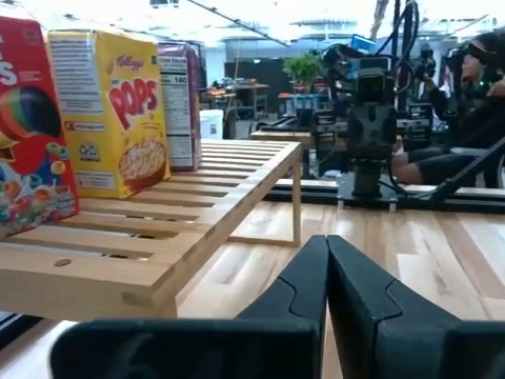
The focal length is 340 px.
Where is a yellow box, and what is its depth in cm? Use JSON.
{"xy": [104, 62], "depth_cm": 23.8}
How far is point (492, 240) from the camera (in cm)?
57.9
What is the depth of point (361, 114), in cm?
52.6
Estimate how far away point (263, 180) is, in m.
0.331
